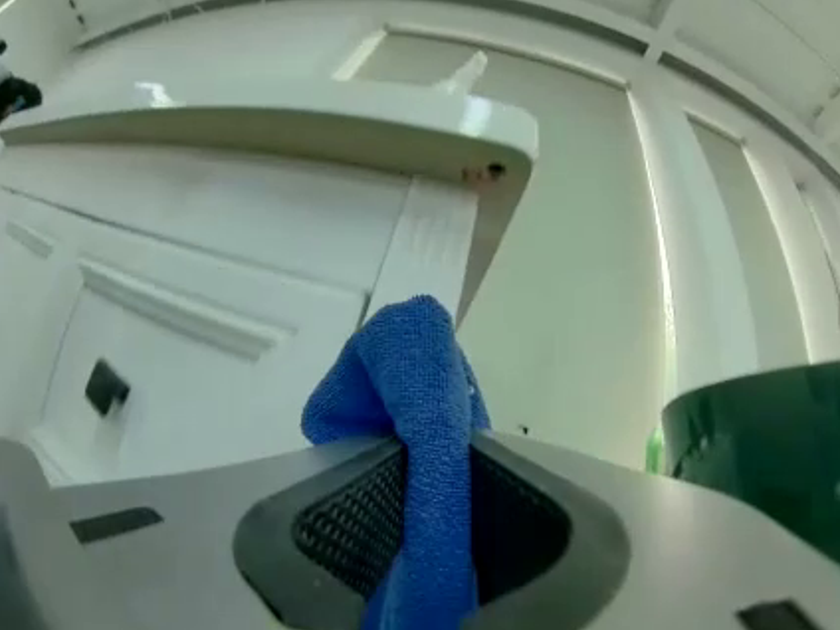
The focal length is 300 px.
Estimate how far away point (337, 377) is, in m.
0.11
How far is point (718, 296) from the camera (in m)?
0.83
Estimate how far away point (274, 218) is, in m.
0.19
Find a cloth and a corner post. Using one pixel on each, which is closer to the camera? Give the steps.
Cloth: at (401, 375), depth ≈ 9.3 cm
Corner post: at (432, 248), depth ≈ 19.0 cm
Depths: 9.3 < 19.0
Closer: cloth
